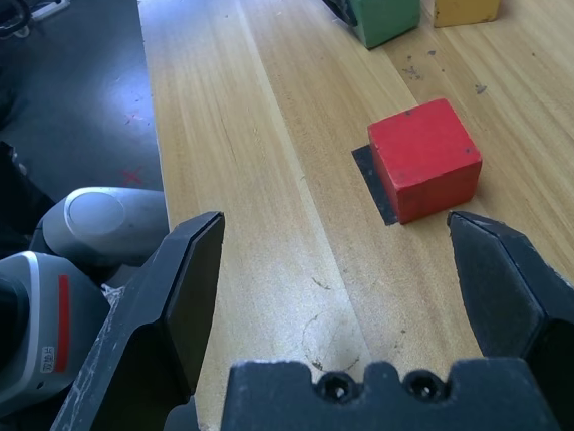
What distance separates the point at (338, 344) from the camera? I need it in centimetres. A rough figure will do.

20 cm.

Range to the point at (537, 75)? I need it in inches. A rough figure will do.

9 in.

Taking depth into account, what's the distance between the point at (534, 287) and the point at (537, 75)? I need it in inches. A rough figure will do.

8 in.

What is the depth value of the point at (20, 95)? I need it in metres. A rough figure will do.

1.88 m.

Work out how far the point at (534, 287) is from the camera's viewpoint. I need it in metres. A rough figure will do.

0.08 m.

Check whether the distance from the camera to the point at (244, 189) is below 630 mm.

Yes.

